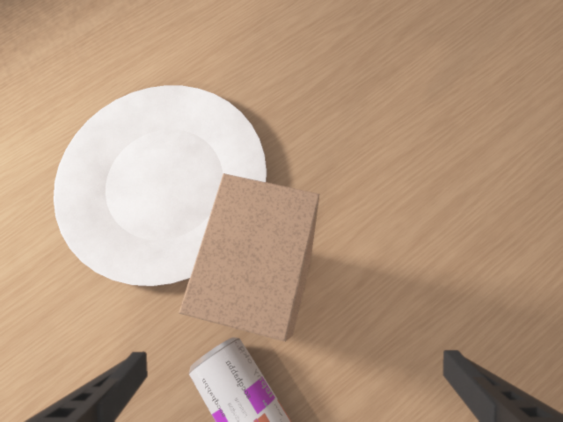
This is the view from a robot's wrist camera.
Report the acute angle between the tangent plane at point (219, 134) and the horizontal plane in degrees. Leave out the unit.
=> 18
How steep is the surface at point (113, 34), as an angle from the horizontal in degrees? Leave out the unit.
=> 0
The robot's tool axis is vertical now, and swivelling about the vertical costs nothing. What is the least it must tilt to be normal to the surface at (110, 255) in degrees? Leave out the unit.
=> 17
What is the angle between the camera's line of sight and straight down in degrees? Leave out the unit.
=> 18
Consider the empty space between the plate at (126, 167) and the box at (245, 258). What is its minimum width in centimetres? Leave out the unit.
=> 1.1
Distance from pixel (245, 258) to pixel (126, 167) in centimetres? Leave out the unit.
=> 28.2
